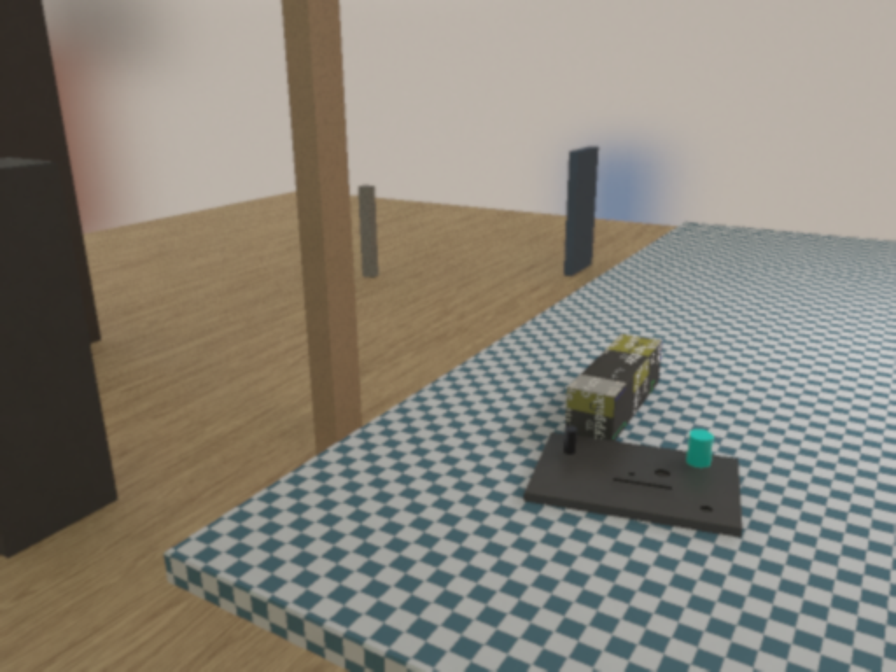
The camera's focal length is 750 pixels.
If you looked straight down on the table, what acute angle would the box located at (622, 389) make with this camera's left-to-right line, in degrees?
61 deg

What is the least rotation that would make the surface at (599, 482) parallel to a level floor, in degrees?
0 deg

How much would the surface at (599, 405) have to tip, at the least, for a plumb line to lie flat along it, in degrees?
0 deg

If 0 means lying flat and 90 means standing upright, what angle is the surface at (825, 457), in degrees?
0 deg

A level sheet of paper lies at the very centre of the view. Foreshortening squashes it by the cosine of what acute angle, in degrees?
70 deg

